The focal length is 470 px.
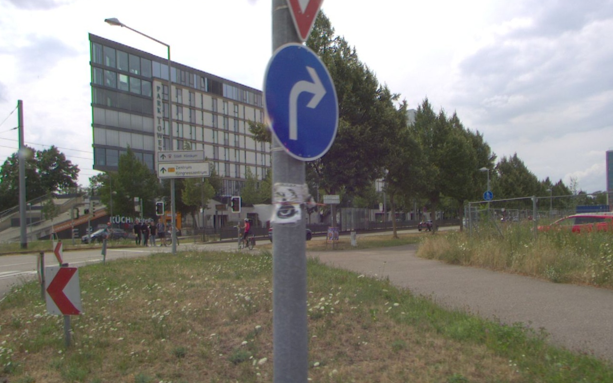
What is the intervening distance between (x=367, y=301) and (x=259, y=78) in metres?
6.28

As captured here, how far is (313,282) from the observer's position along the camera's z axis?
10.7m

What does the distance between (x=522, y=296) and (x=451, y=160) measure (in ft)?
126

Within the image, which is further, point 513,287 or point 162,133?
point 162,133

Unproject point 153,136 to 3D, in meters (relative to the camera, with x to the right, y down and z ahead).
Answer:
(-25.51, -8.65, 79.58)

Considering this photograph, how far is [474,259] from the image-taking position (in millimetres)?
13966

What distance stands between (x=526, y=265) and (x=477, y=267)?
1.95 metres

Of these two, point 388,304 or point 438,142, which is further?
point 438,142

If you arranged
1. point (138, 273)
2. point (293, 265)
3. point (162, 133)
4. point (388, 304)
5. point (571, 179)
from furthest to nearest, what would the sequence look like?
point (162, 133) > point (571, 179) > point (293, 265) > point (138, 273) > point (388, 304)

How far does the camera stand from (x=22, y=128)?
2877cm

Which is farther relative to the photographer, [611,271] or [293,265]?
[293,265]

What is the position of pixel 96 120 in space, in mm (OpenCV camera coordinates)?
(-31235, -10112, 71328)

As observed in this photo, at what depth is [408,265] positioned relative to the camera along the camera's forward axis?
15133mm

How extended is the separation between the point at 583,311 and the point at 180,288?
25.2 ft

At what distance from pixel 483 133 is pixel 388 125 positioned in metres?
32.9

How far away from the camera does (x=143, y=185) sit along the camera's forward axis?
193ft

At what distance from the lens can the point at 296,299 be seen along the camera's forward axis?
27.5ft

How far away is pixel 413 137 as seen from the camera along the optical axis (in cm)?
4019

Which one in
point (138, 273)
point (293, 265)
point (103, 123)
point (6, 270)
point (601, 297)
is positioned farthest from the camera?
point (103, 123)

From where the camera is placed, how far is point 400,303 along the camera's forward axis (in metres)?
7.75

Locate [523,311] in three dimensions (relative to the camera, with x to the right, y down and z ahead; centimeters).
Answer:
(347, 184, 737)

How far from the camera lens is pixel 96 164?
233 ft

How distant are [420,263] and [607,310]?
28.0 ft
